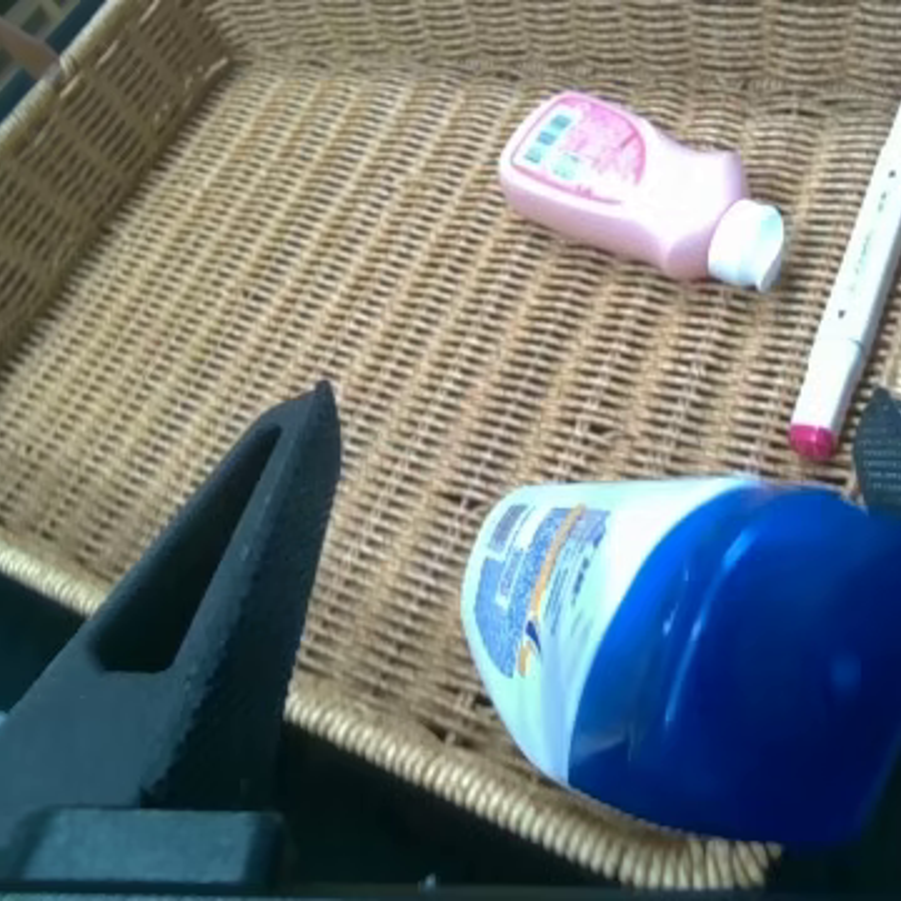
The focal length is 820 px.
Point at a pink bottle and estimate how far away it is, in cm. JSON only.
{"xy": [631, 203], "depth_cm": 28.5}
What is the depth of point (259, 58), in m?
0.440
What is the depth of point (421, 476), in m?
0.298
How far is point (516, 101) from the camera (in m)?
0.372
